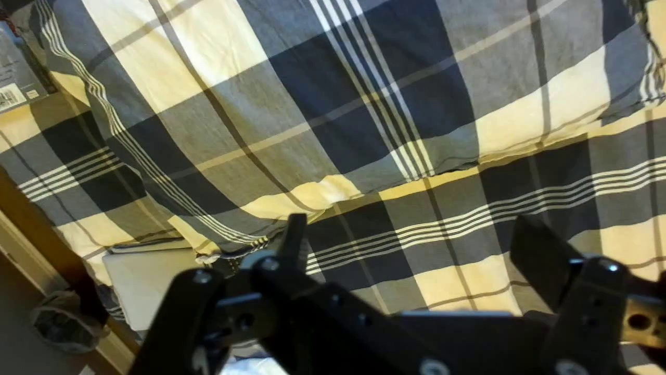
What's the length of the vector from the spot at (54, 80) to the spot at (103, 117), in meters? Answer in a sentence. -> The 3D distance between the spot at (54, 80) and the spot at (103, 117) comes to 0.208 meters.
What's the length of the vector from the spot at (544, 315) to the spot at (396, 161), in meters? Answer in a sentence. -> The 3D distance between the spot at (544, 315) and the spot at (396, 161) comes to 0.489 meters.
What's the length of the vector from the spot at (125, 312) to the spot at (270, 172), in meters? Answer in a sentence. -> The 3D distance between the spot at (125, 312) and the spot at (270, 172) comes to 0.564 meters.
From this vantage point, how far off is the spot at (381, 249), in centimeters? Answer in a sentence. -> Along the camera's viewing axis, the spot at (381, 249) is 67.5 centimeters out.
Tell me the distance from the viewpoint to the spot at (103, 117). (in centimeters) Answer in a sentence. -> The camera is separated from the spot at (103, 117) by 48.2 centimeters.
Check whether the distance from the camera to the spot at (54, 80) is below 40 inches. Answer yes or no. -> Yes
